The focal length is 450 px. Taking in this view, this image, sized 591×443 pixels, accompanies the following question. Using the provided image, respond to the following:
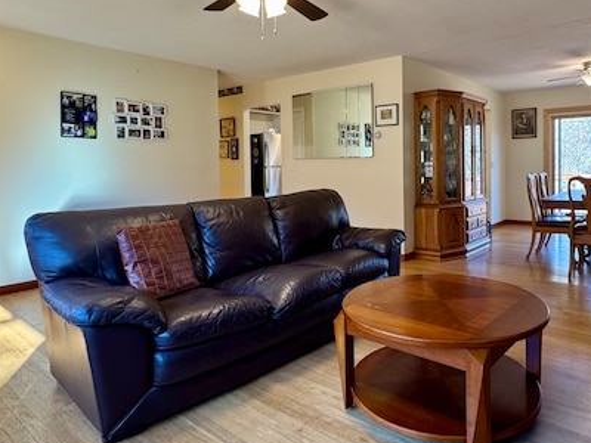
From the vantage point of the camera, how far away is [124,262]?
2.56 meters

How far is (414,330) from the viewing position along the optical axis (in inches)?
68.9

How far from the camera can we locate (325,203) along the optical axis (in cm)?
372

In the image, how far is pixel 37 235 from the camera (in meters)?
2.47

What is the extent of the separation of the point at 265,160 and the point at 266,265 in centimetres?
498

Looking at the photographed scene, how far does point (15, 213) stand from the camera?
4438 millimetres

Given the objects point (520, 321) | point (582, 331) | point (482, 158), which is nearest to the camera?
point (520, 321)

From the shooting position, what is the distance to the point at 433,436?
170 cm

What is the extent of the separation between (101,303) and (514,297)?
5.91ft

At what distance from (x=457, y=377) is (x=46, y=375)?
219cm

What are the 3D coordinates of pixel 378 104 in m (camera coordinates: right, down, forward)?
(1.02, -1.42, 5.38)

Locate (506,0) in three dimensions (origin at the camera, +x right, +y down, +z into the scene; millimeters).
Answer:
(1636, -1716, 3356)

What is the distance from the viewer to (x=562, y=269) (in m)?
4.59

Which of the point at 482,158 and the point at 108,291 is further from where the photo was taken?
the point at 482,158

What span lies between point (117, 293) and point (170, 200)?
12.0ft

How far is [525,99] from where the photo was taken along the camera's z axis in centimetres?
766

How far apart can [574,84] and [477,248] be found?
3466 mm

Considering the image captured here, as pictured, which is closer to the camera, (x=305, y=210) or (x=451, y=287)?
(x=451, y=287)

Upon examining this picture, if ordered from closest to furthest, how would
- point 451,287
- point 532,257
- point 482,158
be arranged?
1. point 451,287
2. point 532,257
3. point 482,158

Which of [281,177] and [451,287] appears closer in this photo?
[451,287]

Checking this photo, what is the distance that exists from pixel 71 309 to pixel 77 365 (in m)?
0.33

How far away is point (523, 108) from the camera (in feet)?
25.2

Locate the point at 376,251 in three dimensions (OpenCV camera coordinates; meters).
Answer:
(0.60, 0.22, 3.32)
